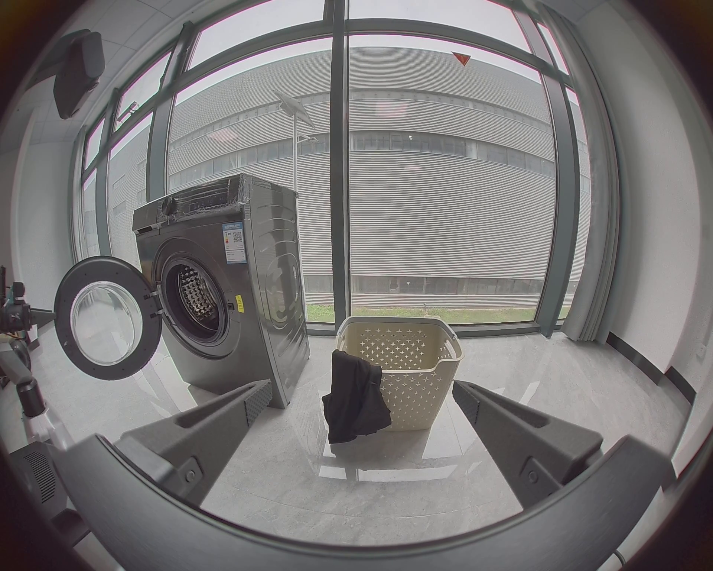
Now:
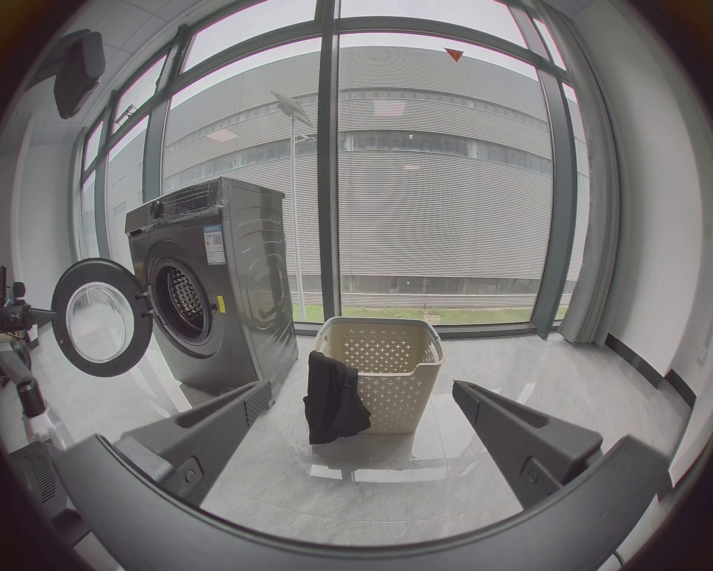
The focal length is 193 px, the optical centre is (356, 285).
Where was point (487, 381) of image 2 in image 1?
[496, 378]
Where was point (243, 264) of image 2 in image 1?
[262, 263]
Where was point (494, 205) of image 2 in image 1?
[501, 207]
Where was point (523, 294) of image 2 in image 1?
[524, 294]
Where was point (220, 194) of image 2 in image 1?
[241, 191]
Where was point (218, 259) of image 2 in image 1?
[238, 257]
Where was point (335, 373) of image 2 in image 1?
[360, 371]
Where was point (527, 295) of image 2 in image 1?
[528, 295]
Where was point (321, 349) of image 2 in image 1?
[341, 348]
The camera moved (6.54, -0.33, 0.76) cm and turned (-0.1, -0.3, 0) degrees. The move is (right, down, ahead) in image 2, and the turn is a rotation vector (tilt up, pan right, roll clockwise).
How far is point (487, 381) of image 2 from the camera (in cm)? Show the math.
In image 1: (496, 378)
Lens distortion: too large to triangulate
Depth ≈ 76.6 cm
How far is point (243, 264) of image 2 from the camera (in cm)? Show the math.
In image 1: (262, 263)
Lens distortion: too large to triangulate
Depth ≈ 53.3 cm
